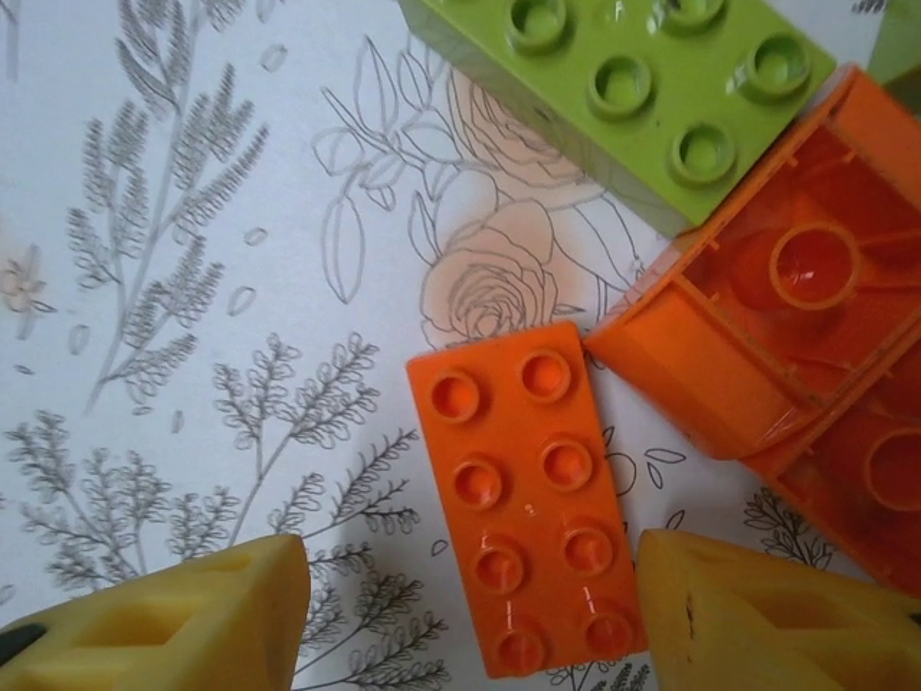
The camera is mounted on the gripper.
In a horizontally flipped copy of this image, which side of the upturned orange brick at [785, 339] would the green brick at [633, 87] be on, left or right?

Right.

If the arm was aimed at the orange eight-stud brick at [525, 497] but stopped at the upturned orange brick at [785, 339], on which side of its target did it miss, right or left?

Right.

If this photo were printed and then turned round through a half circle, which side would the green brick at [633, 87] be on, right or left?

Left.

